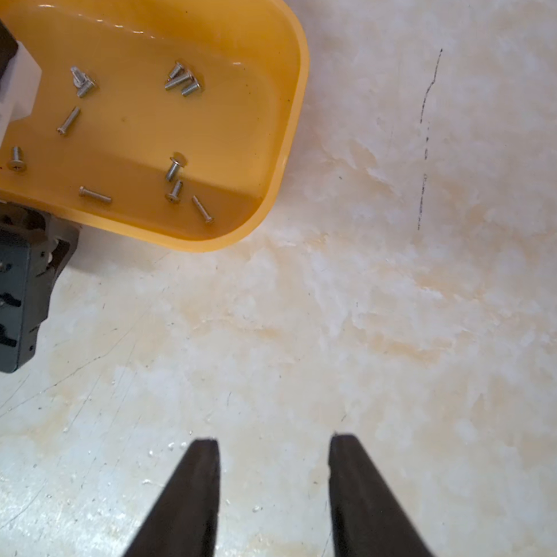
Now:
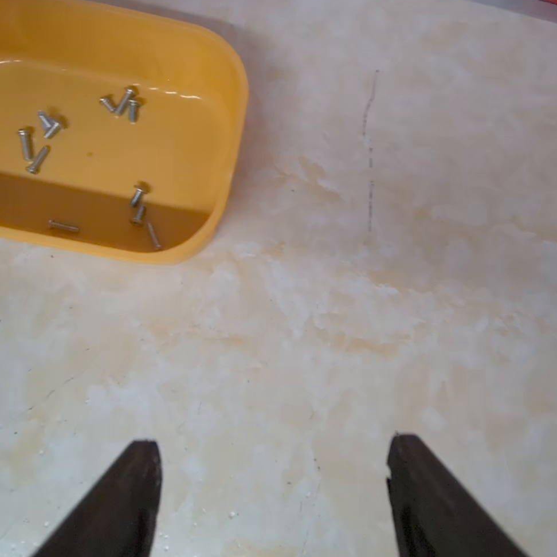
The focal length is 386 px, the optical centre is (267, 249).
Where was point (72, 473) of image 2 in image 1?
[96, 454]
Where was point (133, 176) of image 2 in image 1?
[170, 147]
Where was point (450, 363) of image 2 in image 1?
[490, 375]
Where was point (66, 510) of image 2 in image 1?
[89, 489]
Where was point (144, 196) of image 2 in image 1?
[181, 170]
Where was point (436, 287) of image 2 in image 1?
[484, 295]
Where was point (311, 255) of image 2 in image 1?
[354, 250]
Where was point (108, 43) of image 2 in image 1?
out of view
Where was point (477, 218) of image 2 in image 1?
[534, 224]
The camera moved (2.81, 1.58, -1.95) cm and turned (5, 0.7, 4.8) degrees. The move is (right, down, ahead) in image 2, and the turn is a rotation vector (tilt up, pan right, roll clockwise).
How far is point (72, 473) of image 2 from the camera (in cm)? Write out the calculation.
Match in image 1: (96, 454)
Lens distortion: small, but non-square pixels can throw off triangulation
Depth by eye ≈ 26.5 cm
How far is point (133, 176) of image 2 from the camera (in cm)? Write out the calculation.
Match in image 1: (170, 147)
Lens distortion: small, but non-square pixels can throw off triangulation
Depth by eye ≈ 31.1 cm
